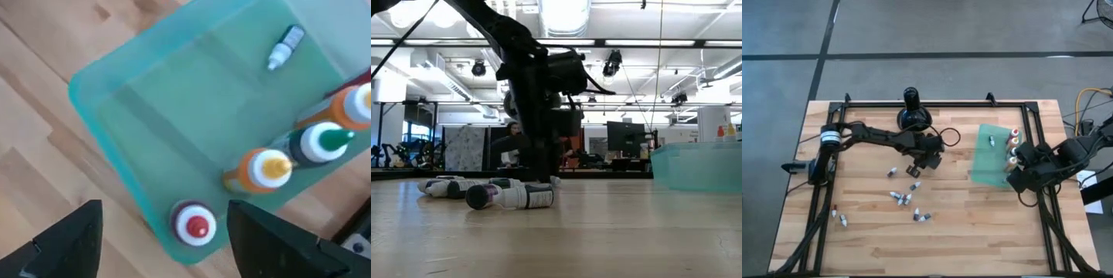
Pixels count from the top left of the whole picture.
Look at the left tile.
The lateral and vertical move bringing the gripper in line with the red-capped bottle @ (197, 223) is 1.1 inches right and 2.4 inches down.
